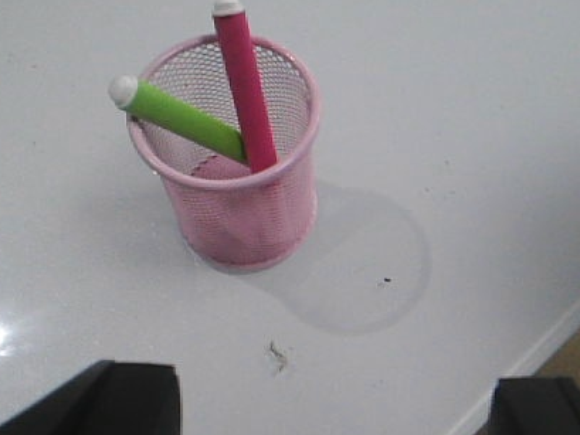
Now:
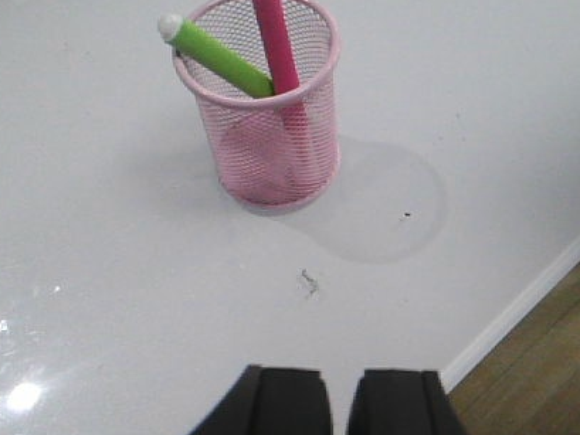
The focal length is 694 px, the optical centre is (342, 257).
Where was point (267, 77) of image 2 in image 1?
[237, 133]
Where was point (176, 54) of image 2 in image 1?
[131, 119]
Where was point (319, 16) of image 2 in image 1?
[298, 72]
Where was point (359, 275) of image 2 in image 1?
[332, 350]
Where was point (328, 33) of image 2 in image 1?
[307, 93]
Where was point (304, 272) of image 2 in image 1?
[272, 345]
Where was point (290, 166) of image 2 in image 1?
[260, 226]
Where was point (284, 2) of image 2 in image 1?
[258, 51]
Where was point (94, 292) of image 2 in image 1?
[40, 360]
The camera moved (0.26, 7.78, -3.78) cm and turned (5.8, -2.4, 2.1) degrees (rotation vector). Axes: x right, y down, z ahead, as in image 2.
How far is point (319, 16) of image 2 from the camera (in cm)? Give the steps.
Same point in image 1: (298, 72)
Lens distortion: small
With the camera's turn undone = (298, 72) rotated by (-5.8, 2.4, -2.1) degrees = (322, 147)
Parallax in y = 147 - 16 = 131 px
Pixels from centre = 147 - 257 = -110 px
Depth = (focal length * move down - pixels from centre * move ahead) / parallax = (694 * 7.78 - (-110) * (-3.78)) / 131 = (5399.32 - 415.8) / 131 = 4983.52 / 131 = 38.0 cm
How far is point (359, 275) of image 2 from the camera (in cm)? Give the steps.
Same point in image 1: (332, 350)
Lens distortion: small
With the camera's turn undone = (332, 350) rotated by (-5.8, 2.4, -2.1) degrees = (366, 423)
Parallax in y = 423 - 275 = 148 px
Pixels from centre = 423 - 257 = 166 px
Depth = (focal length * move down - pixels from centre * move ahead) / parallax = (694 * 7.78 - 166 * (-3.78)) / 148 = (5399.32 - (-627.48)) / 148 = 6026.8 / 148 = 40.7 cm
